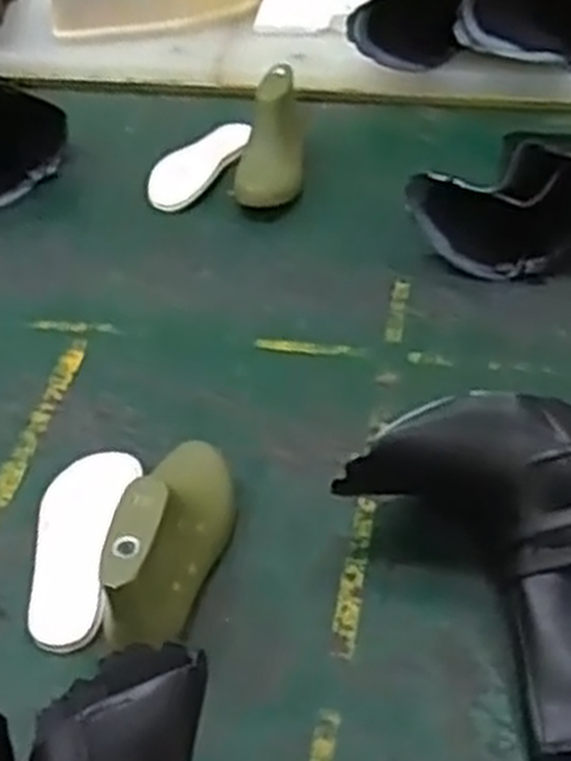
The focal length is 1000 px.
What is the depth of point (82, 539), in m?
0.678
